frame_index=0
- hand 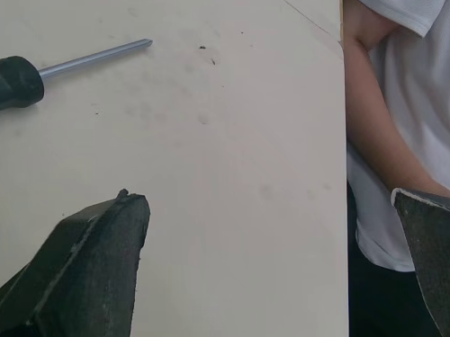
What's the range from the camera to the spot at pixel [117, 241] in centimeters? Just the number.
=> 8.1
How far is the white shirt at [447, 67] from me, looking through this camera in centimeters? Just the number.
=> 44.8
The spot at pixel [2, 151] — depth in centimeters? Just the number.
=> 14.3
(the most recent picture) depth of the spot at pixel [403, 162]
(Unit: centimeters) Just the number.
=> 48.8
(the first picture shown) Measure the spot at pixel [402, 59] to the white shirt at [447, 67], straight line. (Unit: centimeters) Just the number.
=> 6.0
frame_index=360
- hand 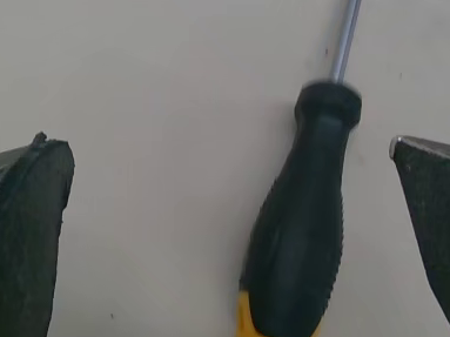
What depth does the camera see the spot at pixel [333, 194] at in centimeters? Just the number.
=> 13.4
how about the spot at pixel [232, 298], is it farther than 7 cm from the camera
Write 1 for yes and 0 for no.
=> 1
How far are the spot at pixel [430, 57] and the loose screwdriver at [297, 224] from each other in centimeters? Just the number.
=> 8.6
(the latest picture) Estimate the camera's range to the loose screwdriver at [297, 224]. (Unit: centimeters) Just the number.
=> 12.9
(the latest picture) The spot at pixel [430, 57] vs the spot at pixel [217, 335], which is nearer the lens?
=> spot at pixel [217, 335]
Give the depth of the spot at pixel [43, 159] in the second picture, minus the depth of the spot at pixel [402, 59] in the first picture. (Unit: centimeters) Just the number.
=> -39.7
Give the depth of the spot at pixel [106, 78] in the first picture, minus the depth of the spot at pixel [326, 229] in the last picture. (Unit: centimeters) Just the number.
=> 5.3
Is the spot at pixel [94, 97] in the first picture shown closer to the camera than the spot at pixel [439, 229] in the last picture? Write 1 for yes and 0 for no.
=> 0
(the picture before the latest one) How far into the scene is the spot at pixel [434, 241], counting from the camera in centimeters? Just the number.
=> 7.8
